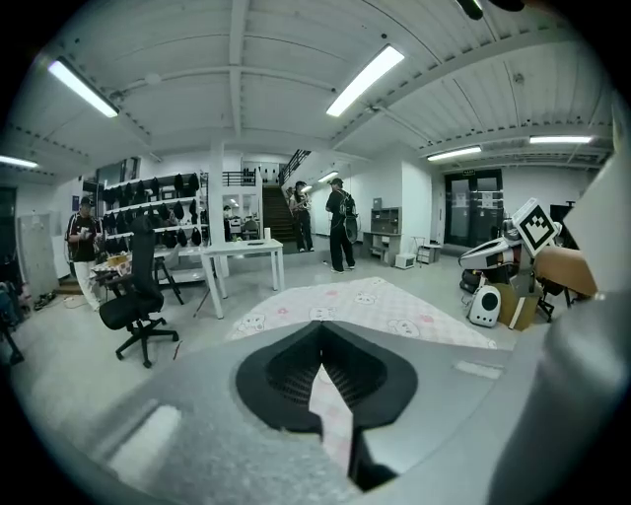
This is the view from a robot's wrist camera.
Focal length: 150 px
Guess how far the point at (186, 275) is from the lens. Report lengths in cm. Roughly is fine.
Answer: 207
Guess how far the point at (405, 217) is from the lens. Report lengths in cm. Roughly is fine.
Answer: 298
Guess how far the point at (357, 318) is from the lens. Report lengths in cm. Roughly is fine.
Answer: 41
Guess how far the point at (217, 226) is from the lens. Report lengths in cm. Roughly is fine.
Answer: 239
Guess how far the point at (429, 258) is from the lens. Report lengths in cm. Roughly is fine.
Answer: 309
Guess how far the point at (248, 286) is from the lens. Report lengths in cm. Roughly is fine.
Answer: 220
